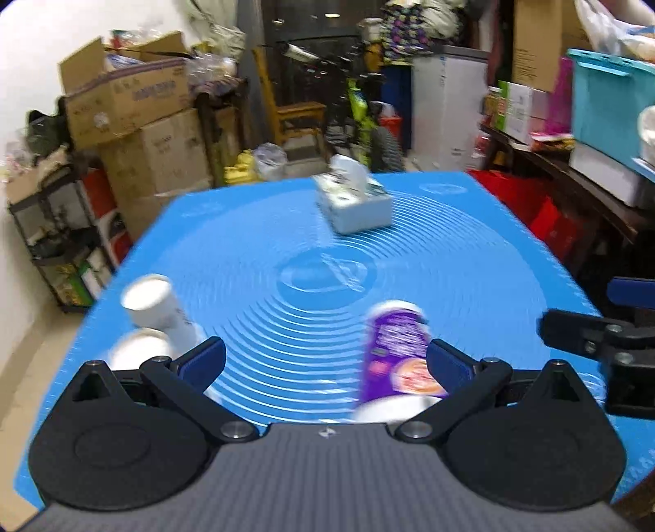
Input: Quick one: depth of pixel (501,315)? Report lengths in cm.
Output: 29.6
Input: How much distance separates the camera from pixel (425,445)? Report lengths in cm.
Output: 5.4
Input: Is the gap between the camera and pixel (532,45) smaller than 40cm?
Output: no
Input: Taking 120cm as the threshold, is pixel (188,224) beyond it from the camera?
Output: no
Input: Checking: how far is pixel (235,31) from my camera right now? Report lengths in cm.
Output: 142.3
